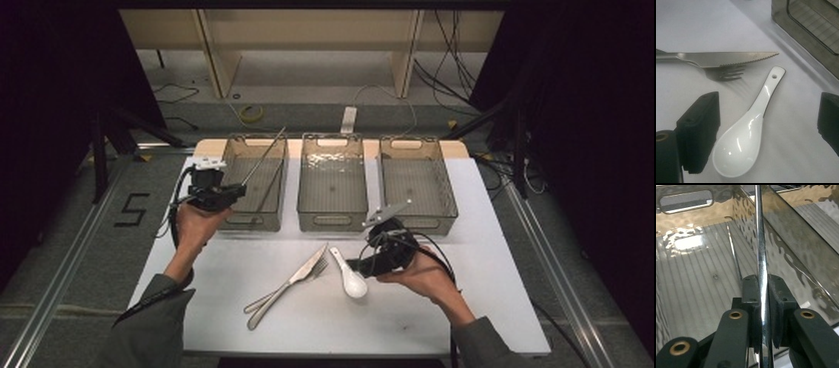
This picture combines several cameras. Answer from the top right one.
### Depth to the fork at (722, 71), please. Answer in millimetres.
209 mm or so.

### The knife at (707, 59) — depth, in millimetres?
The depth is 207 mm.

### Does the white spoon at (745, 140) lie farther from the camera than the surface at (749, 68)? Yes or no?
no

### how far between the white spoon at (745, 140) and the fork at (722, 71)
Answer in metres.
0.089 m

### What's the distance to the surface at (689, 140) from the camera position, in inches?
Roughly 2.7 in from the viewpoint.

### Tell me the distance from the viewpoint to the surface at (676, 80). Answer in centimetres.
Maybe 21.9 cm.

